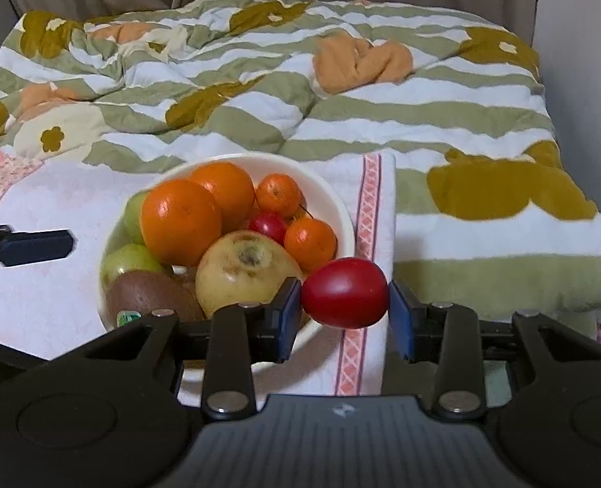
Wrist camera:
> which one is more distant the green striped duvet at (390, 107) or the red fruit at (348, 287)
green striped duvet
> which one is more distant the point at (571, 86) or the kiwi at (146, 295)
point at (571, 86)
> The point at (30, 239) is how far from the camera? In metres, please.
0.192
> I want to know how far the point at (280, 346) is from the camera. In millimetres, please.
102
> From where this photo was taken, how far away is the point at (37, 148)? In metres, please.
0.743
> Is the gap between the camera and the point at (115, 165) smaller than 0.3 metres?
No.
